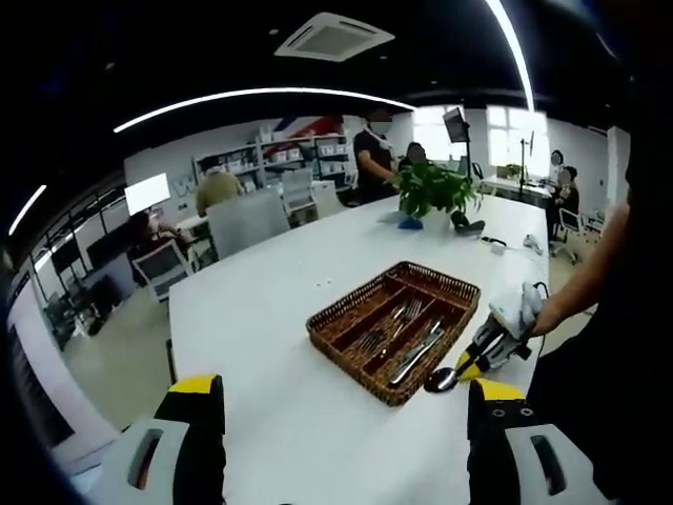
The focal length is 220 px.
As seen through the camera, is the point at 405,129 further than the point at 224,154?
Yes

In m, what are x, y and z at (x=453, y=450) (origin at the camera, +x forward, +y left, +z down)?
(0.225, -0.155, 0.263)

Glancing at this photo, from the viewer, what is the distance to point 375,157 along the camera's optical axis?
1542 mm

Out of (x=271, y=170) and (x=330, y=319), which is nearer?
(x=330, y=319)

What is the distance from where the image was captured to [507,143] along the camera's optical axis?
336.1cm

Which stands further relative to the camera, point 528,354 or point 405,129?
point 405,129

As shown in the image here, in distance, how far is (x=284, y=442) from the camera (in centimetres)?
27.0

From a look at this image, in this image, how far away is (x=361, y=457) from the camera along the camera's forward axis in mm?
245

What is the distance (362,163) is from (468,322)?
143.0cm

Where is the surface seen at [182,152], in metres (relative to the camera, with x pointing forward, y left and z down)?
(3.288, 3.677, -2.673)

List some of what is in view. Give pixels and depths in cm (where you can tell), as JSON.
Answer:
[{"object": "wicker tray", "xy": [394, 329]}, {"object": "long white table", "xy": [263, 316], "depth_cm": 56.5}, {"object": "plant", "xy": [431, 194], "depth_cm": 78.9}]

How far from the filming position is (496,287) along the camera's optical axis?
0.544 m

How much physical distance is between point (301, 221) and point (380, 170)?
2.153 m

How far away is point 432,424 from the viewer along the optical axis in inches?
10.80

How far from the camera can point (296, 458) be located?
0.246m

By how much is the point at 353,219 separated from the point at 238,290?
0.749m

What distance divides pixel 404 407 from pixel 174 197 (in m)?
5.428

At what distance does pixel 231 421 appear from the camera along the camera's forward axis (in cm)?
29.7
